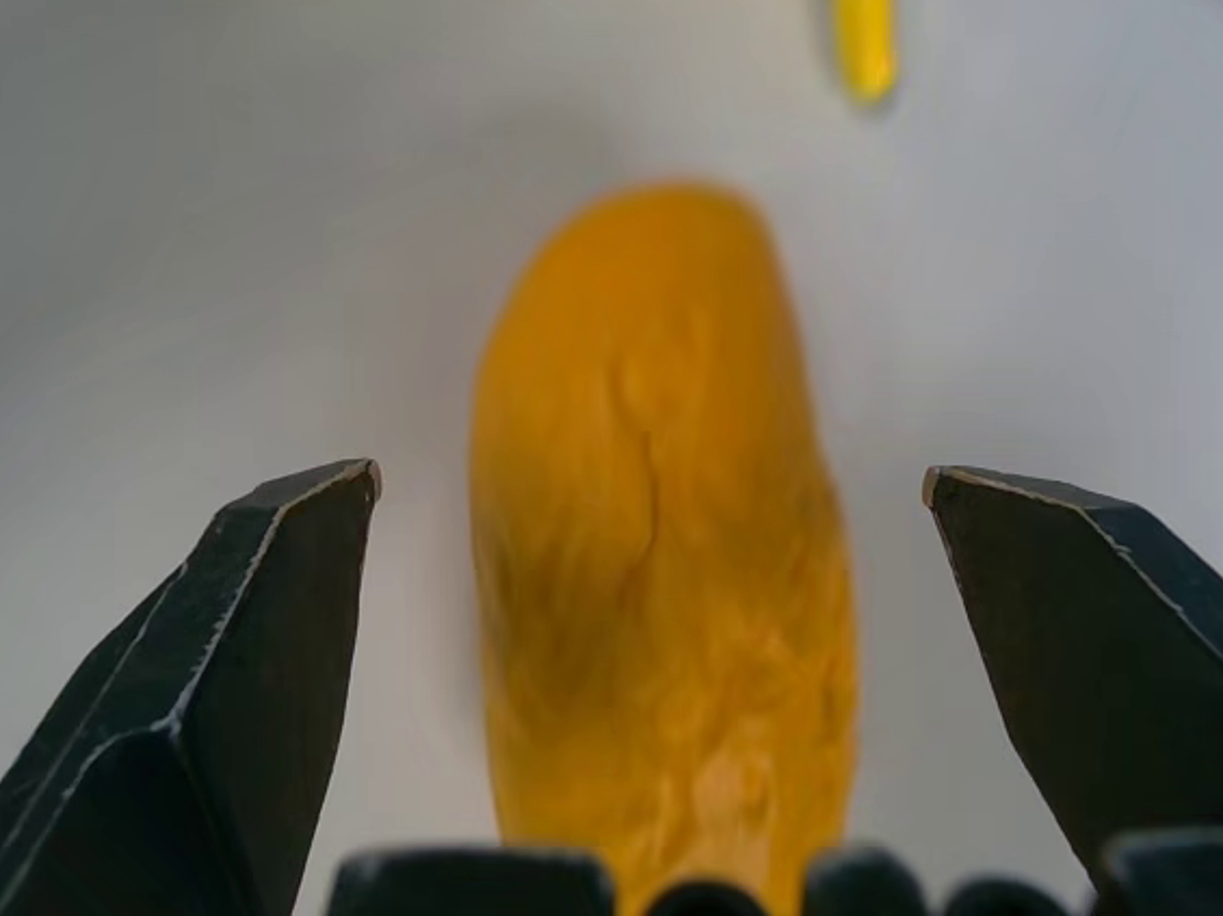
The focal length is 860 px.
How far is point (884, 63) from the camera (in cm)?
17.3
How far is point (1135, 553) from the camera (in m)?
0.070
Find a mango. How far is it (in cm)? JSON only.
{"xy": [654, 570], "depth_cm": 10.3}
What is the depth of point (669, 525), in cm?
10.4
